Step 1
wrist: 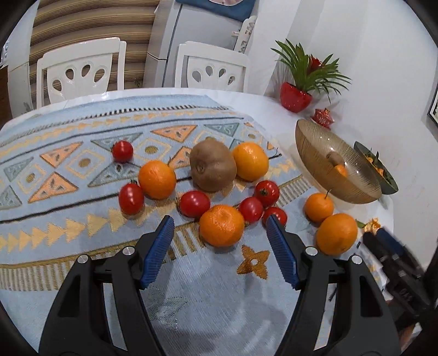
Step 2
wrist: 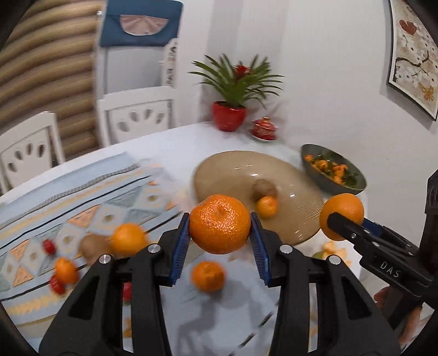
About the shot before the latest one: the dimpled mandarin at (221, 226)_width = 1.7 in
